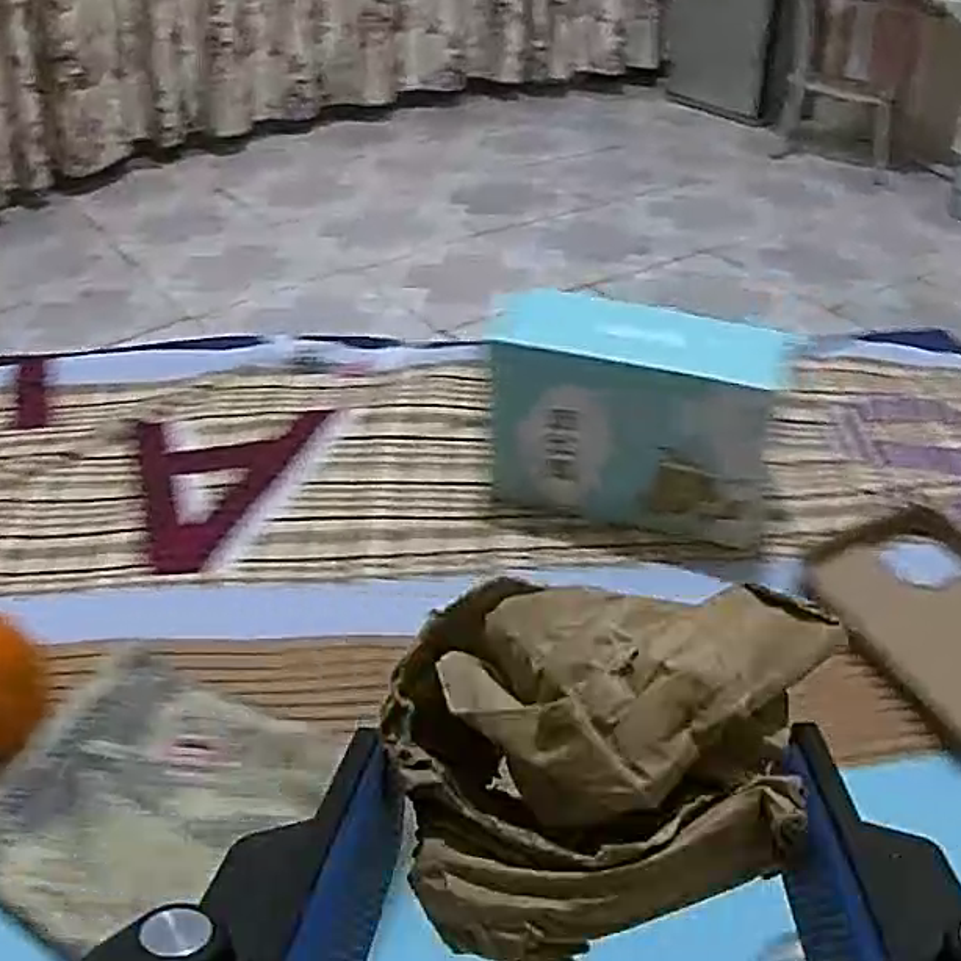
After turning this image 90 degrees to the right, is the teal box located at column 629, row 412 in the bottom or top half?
bottom

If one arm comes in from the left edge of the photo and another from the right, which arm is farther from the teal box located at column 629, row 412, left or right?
left

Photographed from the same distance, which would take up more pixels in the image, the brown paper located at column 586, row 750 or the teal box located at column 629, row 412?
the teal box

